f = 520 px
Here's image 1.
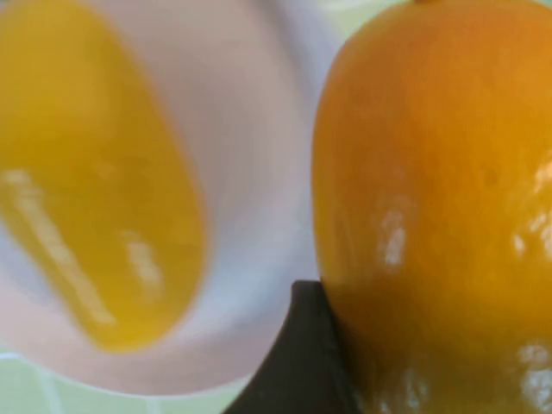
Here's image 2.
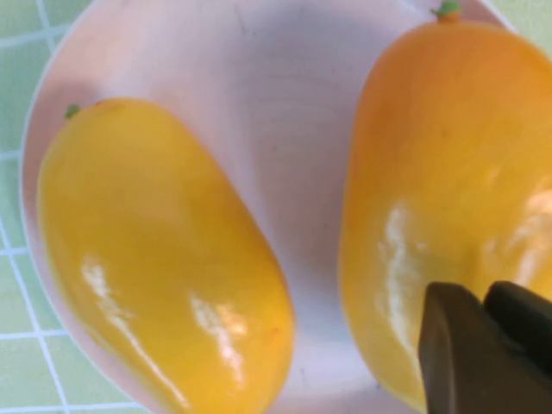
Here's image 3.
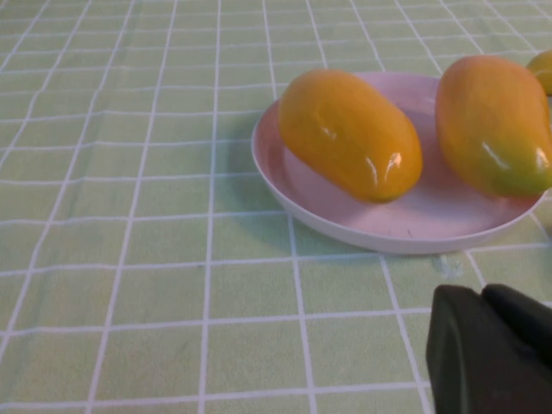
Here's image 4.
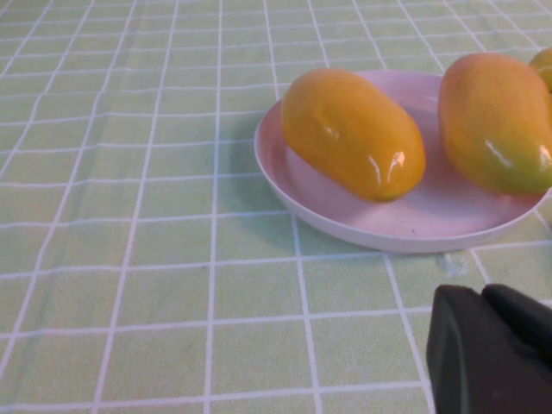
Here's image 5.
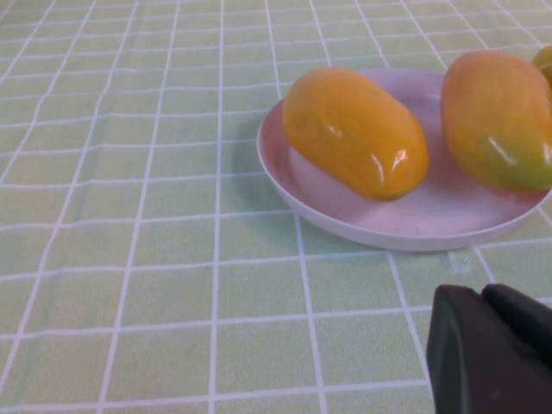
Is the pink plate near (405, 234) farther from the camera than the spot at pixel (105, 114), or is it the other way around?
spot at pixel (105, 114)

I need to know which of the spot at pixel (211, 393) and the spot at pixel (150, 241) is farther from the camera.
spot at pixel (150, 241)

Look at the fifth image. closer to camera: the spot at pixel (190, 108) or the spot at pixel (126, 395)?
spot at pixel (126, 395)

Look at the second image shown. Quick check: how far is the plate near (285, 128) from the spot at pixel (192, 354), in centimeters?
8.4

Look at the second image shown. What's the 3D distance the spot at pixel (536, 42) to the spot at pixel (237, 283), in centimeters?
12.3

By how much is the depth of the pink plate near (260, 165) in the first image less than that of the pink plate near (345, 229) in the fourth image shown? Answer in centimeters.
8.5

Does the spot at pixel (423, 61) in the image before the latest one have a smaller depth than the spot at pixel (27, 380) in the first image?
No.

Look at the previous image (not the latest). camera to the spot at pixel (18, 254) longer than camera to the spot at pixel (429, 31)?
No.

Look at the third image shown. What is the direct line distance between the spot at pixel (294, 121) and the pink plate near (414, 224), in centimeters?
9.5

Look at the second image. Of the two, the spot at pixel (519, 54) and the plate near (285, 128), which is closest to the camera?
spot at pixel (519, 54)

